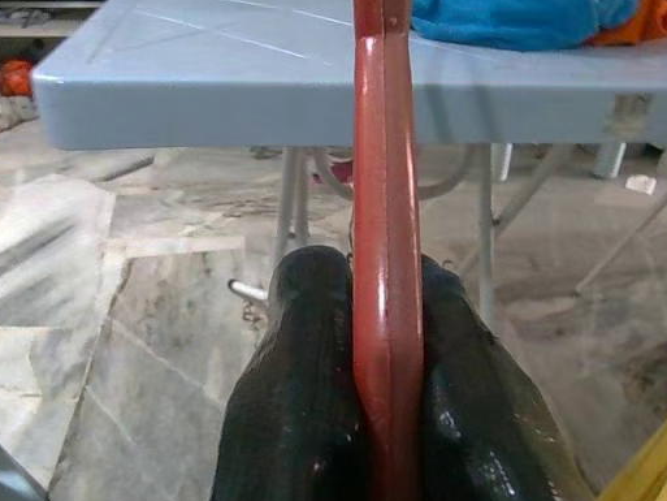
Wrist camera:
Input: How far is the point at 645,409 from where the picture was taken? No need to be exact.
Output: roughly 107 cm
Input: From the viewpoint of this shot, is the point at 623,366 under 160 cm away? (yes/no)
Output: yes
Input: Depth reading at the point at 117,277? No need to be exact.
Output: roughly 132 cm
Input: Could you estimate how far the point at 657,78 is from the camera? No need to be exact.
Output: roughly 36 cm
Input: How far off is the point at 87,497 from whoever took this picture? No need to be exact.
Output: roughly 87 cm
